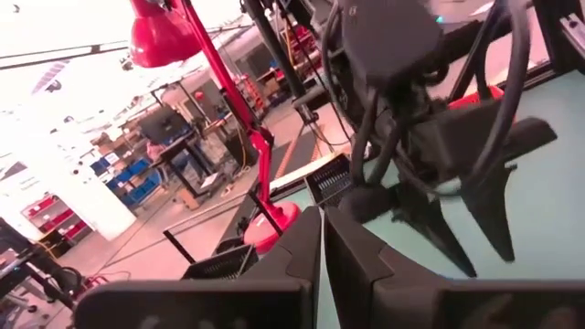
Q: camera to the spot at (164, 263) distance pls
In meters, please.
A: About 3.244 m from the camera.
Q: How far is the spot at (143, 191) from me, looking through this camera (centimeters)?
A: 503.2 cm from the camera.
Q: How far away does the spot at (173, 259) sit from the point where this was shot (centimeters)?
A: Roughly 322.2 cm.
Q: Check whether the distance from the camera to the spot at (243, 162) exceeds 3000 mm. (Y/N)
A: Y.
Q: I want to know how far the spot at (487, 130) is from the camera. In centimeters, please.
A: Around 20.3 cm.
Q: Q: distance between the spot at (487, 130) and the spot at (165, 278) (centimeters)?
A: That's roughly 325.1 cm.
